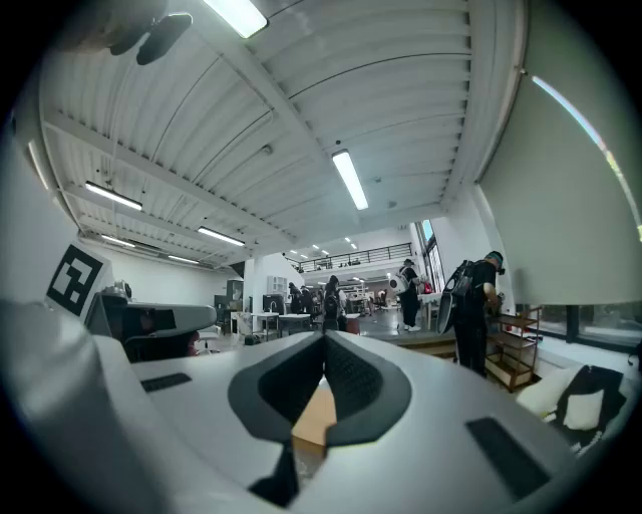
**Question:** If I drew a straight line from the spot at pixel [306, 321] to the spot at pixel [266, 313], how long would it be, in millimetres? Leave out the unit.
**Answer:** 1193

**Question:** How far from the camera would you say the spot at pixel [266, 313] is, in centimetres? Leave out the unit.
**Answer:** 386.7

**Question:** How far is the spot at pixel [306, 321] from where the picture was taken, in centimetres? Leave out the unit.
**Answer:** 355.5

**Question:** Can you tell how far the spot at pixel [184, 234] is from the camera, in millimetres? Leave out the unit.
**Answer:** 2979

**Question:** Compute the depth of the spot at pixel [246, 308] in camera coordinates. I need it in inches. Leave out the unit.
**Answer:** 180.5

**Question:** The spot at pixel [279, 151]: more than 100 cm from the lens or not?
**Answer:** Yes

